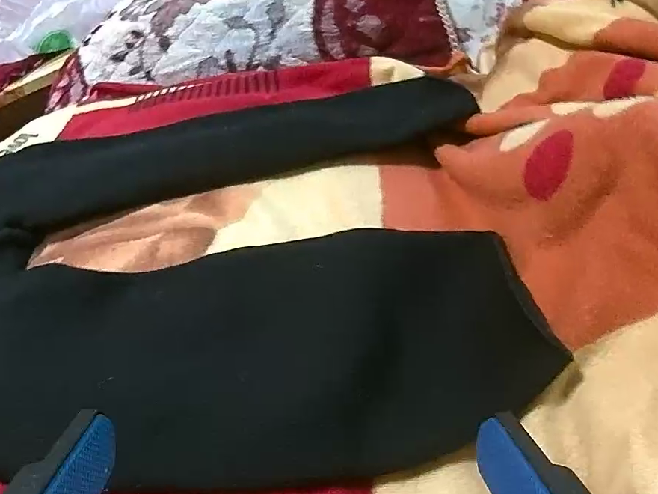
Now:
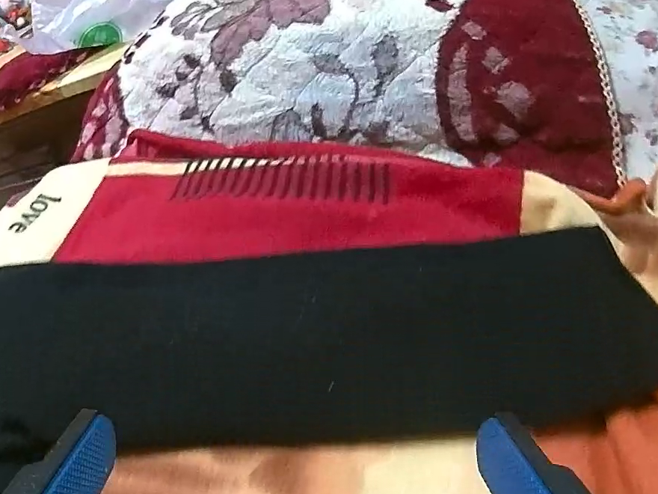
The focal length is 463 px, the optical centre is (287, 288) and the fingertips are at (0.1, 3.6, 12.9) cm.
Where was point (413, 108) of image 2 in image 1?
[297, 42]
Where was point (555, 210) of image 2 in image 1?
[393, 74]
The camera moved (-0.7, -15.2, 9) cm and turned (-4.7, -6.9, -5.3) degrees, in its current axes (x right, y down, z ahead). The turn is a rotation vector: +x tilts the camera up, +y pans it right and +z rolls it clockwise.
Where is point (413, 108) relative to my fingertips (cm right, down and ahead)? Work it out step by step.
In image 1: (297, 42)
Lens distortion: too large to triangulate
Depth by eye: about 31.5 cm
Right of the camera: about 9.4 cm
Down from the camera: about -13.4 cm
From the fingertips = (right, down, depth) - fingertips = (9.4, -13.4, 31.5) - (0.1, 3.6, 12.9) = (9.3, -17.0, 18.6) cm
Between the fingers? no
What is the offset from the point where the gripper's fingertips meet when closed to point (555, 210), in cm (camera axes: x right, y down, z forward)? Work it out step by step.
In image 1: (393, 74)
Lens distortion: too large to triangulate
Depth by eye: about 23.4 cm
Right of the camera: about 15.6 cm
Down from the camera: about -4.5 cm
From the fingertips = (right, down, depth) - fingertips = (15.6, -4.5, 23.4) - (0.1, 3.6, 12.9) = (15.5, -8.1, 10.5) cm
Between the fingers? no
